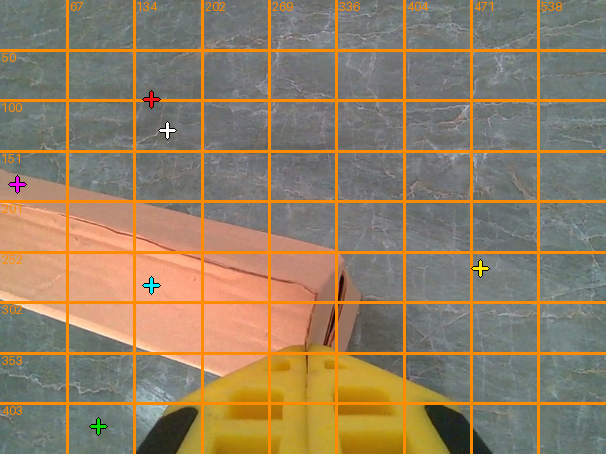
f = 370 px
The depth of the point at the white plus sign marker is 27.1 cm.
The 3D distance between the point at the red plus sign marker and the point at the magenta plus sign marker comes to 15.7 cm.
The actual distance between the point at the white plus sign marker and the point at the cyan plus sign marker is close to 18.5 cm.
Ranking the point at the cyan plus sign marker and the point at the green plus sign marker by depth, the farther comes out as the point at the green plus sign marker.
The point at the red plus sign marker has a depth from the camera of 28.2 cm.
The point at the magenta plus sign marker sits 14.7 cm from the camera.
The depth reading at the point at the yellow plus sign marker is 19.9 cm.
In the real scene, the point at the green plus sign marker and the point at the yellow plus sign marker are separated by 24.6 cm, point to point.
